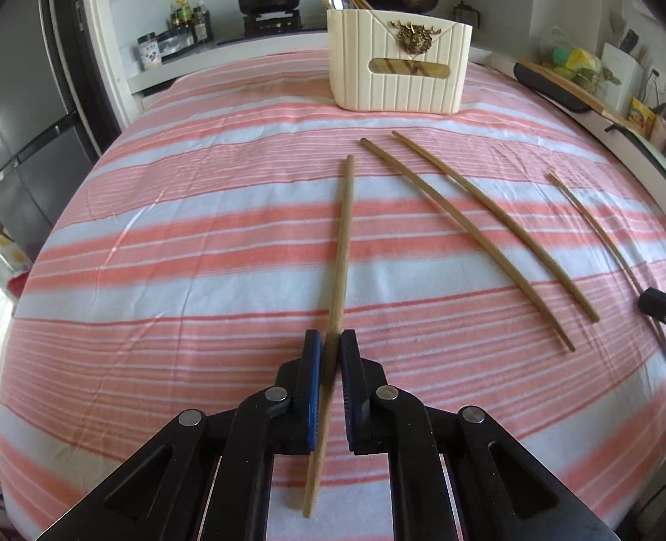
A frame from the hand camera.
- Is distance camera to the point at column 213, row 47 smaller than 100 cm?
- Yes
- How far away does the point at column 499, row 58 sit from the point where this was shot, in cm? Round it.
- Approx. 50 cm
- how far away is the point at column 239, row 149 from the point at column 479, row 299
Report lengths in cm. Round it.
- Approx. 23 cm
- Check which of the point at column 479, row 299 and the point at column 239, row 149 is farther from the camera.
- The point at column 239, row 149
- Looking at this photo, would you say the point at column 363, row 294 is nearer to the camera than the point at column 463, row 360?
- No
